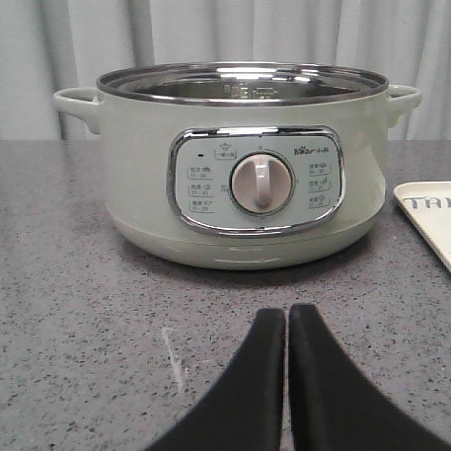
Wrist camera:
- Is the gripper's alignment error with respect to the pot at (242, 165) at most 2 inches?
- yes
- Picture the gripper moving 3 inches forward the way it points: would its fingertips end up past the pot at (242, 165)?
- no
